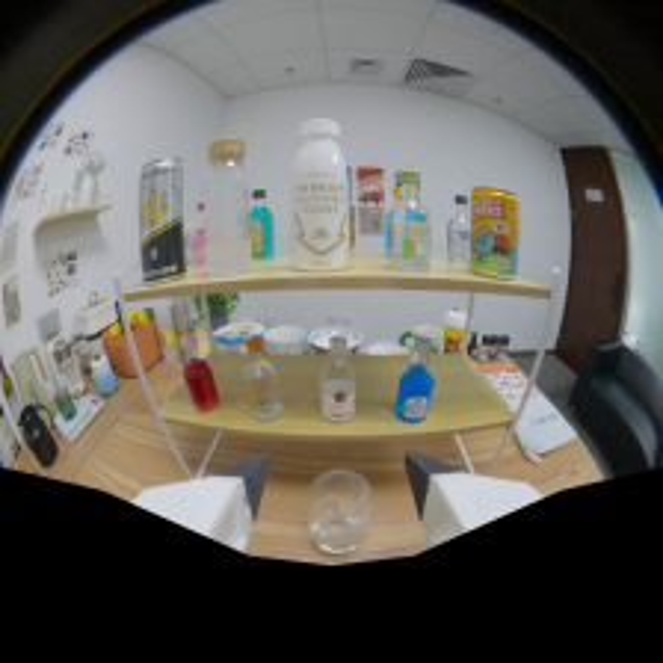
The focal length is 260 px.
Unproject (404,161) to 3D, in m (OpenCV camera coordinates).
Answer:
(0.567, -1.351, 1.640)

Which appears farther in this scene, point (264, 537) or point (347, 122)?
point (347, 122)

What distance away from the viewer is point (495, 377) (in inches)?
24.70

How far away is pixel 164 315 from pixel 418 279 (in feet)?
2.50

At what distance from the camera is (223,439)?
1.487 ft

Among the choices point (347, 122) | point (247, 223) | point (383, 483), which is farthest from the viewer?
point (347, 122)

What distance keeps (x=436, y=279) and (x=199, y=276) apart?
0.23 metres

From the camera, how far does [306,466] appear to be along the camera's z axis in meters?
0.40

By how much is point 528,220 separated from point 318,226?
258.9 centimetres

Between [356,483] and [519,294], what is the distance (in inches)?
10.14

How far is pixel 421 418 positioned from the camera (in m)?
0.28

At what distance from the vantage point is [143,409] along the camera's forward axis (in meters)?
0.50

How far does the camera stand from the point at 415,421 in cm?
27.8

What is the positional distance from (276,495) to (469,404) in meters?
0.32

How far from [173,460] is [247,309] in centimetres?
187.8

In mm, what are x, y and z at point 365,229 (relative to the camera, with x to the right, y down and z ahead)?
(260, -801, 1869)

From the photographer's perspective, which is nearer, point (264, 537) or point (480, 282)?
point (480, 282)

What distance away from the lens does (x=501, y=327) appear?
2.10 m

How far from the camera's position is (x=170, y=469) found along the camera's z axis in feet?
1.17

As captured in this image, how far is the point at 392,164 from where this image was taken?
165.7 centimetres

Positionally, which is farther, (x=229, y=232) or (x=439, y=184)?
(x=439, y=184)

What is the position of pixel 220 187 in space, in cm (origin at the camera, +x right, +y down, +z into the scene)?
(-10.2, -13.3, 19.3)

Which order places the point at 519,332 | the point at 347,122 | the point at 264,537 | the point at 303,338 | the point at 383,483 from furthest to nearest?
the point at 519,332, the point at 347,122, the point at 303,338, the point at 383,483, the point at 264,537
